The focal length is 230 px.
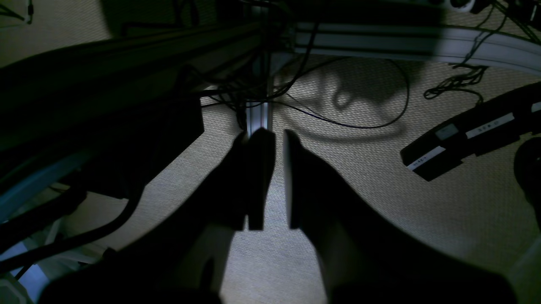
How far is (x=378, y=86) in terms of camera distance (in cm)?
54.9

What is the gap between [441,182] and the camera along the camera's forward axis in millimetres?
621

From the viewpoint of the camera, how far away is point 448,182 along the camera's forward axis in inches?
24.23

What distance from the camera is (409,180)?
2.116 feet

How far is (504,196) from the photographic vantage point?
599 millimetres

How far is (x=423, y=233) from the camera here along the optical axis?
0.722 m

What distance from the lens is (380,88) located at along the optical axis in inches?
21.66

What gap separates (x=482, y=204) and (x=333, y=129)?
45.6 cm

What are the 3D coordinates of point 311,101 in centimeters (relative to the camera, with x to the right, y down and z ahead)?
(10.5, -13.2, 60.4)

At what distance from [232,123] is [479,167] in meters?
0.674

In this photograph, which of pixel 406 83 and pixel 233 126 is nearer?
pixel 406 83

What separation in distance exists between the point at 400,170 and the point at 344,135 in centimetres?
18.4

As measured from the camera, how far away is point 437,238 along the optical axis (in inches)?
28.31

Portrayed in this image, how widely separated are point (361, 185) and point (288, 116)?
11.87 inches

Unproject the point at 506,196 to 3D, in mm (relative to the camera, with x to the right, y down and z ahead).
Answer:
(617, 115, 598)

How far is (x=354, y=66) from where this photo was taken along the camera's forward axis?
0.541 metres

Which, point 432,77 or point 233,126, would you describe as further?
point 233,126

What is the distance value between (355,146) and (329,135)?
2.97 inches

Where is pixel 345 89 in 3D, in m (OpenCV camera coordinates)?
(0.182, -0.154, 0.570)

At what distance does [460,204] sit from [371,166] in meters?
0.267
